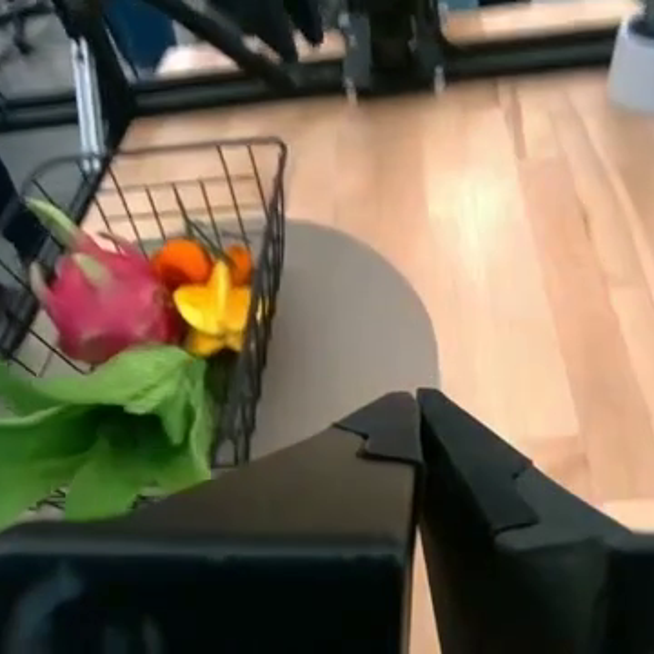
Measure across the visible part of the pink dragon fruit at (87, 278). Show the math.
True span ≈ 8.3 cm
Endpoints: (40, 301), (142, 252)
Span in the image = sqrt((142 - 40)^2 + (301 - 252)^2) = 113 px
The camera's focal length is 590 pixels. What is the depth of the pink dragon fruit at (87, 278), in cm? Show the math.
Depth = focal length * true span / span in the image = 590 * 8.3 / 113 = 43.3 cm
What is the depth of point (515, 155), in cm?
61.5
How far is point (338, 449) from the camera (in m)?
0.079
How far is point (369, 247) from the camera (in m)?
0.556
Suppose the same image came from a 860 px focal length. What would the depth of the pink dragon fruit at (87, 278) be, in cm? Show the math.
Depth = focal length * true span / span in the image = 860 * 8.3 / 113 = 63.2 cm
